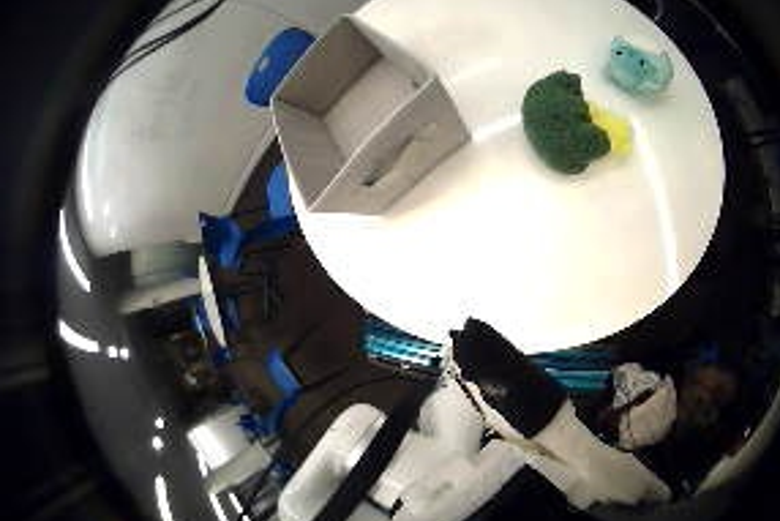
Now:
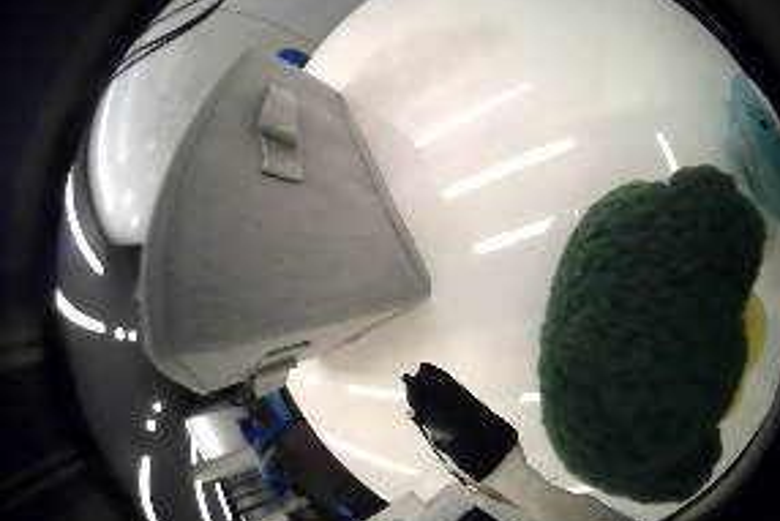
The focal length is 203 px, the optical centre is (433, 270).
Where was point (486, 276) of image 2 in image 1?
[497, 125]
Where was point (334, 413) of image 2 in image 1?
[394, 260]
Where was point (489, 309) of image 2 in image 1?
[500, 137]
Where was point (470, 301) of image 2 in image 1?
[491, 136]
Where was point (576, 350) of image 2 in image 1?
[530, 106]
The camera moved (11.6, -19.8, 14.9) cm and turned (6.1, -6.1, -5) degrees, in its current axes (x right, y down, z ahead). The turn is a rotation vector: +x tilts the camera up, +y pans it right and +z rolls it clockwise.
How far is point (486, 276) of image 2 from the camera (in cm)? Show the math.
In image 1: (497, 125)
Lens distortion: too large to triangulate
Depth ≈ 13.7 cm
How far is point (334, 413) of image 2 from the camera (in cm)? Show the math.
In image 1: (394, 260)
Lens distortion: too large to triangulate
Depth ≈ 24.8 cm
